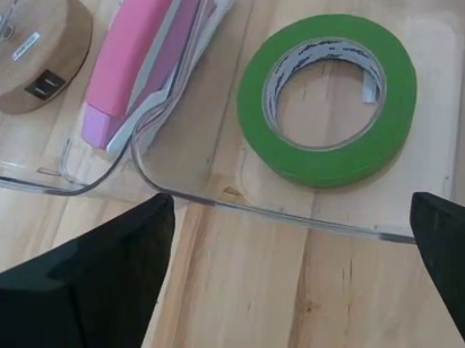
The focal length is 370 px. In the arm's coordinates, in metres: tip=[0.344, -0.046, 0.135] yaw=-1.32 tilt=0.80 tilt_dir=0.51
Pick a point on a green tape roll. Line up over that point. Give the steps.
Green tape roll: pixel (328, 97)
Spot straight below the gripper: (335, 263)
Offset right in the picture ≈ 0.004 m
Offset up in the picture ≈ 0.113 m
Picture right, in the arm's axes = (cos(yaw), sin(yaw)) = (cos(-1.32), sin(-1.32)) = (0.248, -0.969)
Picture up, in the arm's axes = (-sin(yaw), cos(yaw)) = (0.969, 0.248)
Move = offset right * picture right + offset up * picture up = 0.004 * (0.248, -0.969) + 0.113 * (0.969, 0.248) = (0.110, 0.024) m
New position = tip + move = (0.344, -0.046) + (0.110, 0.024) = (0.454, -0.022) m
Distance to move = sqrt(0.110^2 + 0.024^2) = 0.113 m
Lined up already (within 0.02 m)? 0.113 >= 0.02, so no
